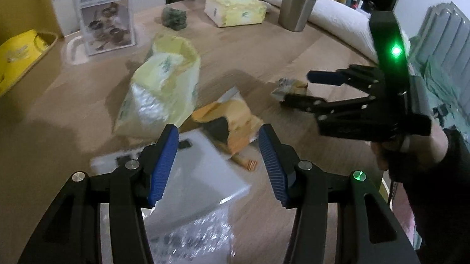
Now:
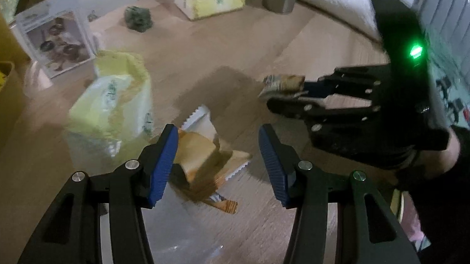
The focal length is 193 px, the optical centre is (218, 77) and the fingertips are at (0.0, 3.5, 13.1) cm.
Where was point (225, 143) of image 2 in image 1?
[253, 114]
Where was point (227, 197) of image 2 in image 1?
[249, 158]
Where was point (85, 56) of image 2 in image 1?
[127, 42]
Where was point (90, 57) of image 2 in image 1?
[131, 43]
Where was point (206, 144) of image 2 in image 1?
[241, 105]
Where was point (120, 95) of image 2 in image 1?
[174, 68]
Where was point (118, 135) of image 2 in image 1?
[168, 99]
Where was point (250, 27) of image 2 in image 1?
[267, 39]
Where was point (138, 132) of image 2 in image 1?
[186, 98]
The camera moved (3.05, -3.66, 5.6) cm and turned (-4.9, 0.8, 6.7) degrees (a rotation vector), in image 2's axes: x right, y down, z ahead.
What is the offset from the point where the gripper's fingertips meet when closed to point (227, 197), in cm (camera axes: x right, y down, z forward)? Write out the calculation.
Same point in image 1: (249, 158)
Lens distortion: too large to triangulate
Depth ≈ 14.2 cm
Right of the camera ≈ 0.8 cm
Down from the camera ≈ 10.3 cm
From the fingertips = (right, down, depth) − fingertips = (0.8, 10.3, 14.2) − (0.0, 3.5, 13.1) = (0.8, 6.8, 1.1) cm
Between the fingers? no
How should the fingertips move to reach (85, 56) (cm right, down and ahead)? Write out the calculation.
Same point in image 1: (127, 42)
Lens distortion: too large to triangulate
Depth ≈ 23.9 cm
Right of the camera ≈ -19.9 cm
Down from the camera ≈ -3.1 cm
From the fingertips = (right, down, depth) − fingertips = (-19.9, -3.1, 23.9) − (0.0, 3.5, 13.1) = (-19.9, -6.6, 10.8) cm
Between the fingers? no
